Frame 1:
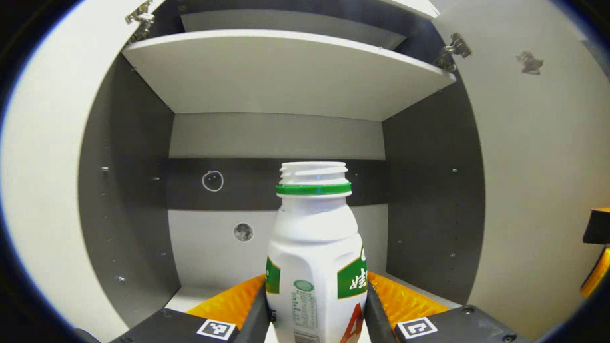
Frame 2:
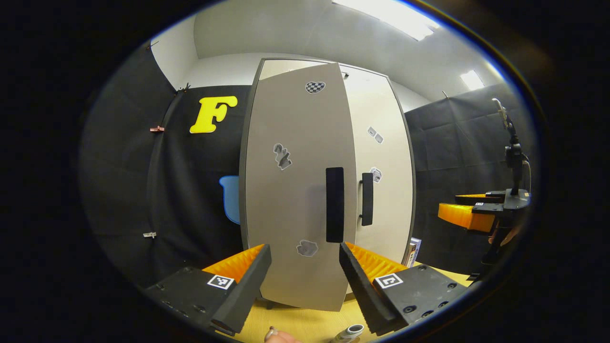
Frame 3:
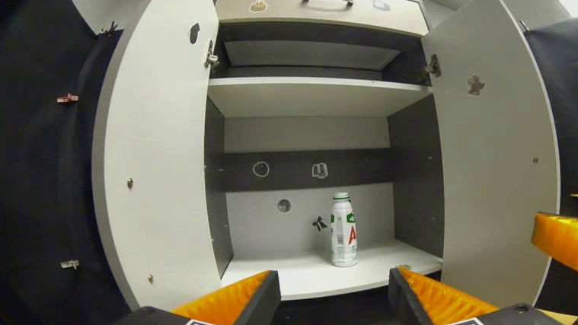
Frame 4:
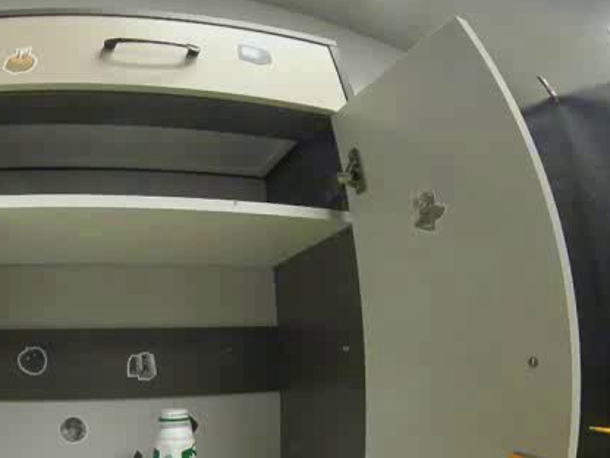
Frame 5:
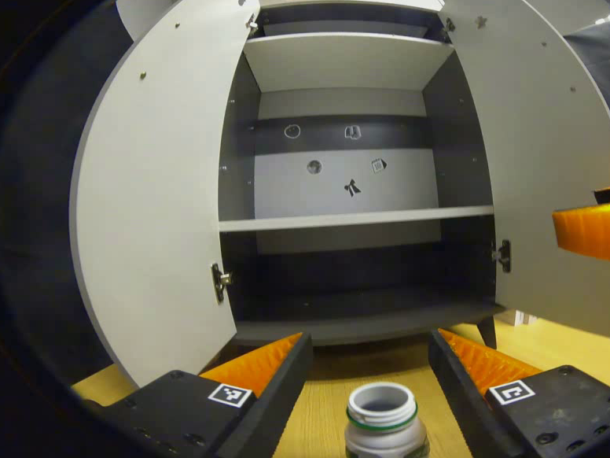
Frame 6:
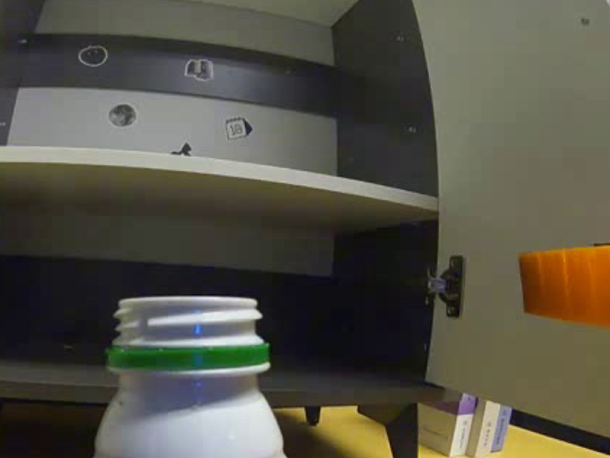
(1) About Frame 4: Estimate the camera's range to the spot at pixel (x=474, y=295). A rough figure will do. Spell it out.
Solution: forty centimetres
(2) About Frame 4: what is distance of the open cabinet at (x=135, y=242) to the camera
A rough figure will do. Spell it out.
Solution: sixty centimetres
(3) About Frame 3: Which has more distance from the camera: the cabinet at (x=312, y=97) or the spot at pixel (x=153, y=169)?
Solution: the cabinet at (x=312, y=97)
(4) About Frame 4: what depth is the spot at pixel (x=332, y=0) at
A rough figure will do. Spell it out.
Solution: one hundred eighty-three centimetres
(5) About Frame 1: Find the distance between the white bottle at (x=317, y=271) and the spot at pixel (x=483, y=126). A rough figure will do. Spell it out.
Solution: thirty-one centimetres
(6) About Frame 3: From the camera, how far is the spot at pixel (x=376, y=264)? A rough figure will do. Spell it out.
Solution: fifty-two centimetres
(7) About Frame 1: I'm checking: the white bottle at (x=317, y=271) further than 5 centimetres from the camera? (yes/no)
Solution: yes
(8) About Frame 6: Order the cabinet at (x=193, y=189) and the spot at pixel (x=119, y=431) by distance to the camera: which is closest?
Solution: the spot at pixel (x=119, y=431)
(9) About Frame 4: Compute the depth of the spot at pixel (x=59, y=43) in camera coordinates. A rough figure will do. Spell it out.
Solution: fifty centimetres
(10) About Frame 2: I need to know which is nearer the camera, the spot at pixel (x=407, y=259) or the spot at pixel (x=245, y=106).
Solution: the spot at pixel (x=407, y=259)
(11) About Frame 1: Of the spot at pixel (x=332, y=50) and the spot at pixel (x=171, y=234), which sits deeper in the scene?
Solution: the spot at pixel (x=171, y=234)
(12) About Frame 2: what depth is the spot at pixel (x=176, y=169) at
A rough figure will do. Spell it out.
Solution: sixty-seven centimetres
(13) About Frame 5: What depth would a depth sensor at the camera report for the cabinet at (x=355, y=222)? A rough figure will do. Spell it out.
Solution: thirty-six centimetres
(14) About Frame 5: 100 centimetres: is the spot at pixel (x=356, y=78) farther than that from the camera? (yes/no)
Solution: no
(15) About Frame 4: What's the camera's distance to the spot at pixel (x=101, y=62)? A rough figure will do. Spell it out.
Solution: fifty-one centimetres
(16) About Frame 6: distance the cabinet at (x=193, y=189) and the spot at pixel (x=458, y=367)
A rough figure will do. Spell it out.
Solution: thirty-two centimetres
